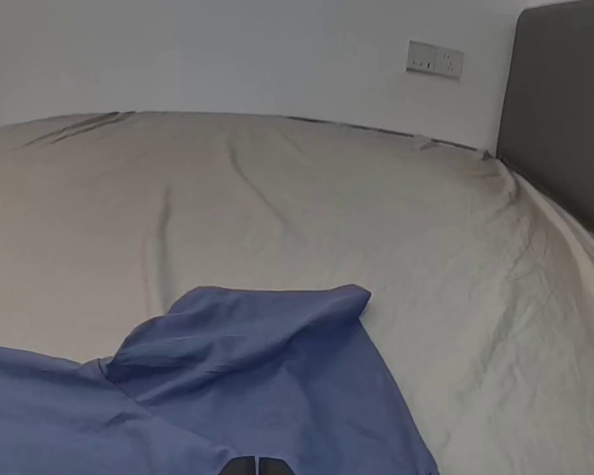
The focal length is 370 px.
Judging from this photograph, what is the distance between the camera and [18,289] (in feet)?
0.986

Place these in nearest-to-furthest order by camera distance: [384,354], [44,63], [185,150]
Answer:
[384,354] → [185,150] → [44,63]

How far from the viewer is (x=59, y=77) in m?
1.120

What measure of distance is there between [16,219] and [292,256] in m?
0.404

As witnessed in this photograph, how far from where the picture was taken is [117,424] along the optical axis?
194 millimetres

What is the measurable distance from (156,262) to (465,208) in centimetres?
45.9

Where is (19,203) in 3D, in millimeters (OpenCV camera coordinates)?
(-437, -73, 488)

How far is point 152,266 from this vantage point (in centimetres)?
34.7

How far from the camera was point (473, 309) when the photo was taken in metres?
0.325

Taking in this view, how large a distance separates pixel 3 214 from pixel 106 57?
0.891 m

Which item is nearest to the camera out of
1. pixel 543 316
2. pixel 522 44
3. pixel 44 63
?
pixel 543 316

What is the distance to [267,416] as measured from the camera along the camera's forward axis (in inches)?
8.32

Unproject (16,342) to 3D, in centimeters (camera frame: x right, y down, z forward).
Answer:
(-23.1, 7.8, 23.8)

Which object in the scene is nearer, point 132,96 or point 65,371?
point 65,371

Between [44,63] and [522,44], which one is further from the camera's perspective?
[44,63]

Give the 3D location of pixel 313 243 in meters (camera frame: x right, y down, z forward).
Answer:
(0.018, 0.006, 0.407)

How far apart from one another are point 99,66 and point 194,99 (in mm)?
375

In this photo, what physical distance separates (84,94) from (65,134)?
349mm

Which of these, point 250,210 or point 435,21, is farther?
point 435,21

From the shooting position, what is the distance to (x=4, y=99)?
1.150 meters

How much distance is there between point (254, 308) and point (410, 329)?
129 millimetres

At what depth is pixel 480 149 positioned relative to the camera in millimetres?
1033

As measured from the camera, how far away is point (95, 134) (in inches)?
35.03
